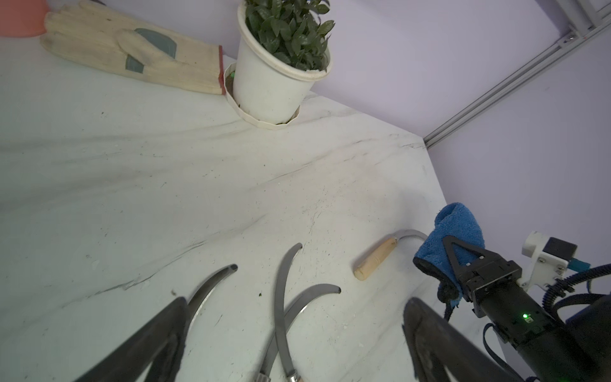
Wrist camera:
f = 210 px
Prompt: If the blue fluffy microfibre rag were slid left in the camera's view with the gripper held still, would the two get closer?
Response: yes

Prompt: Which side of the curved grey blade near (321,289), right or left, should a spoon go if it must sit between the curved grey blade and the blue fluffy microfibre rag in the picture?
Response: right

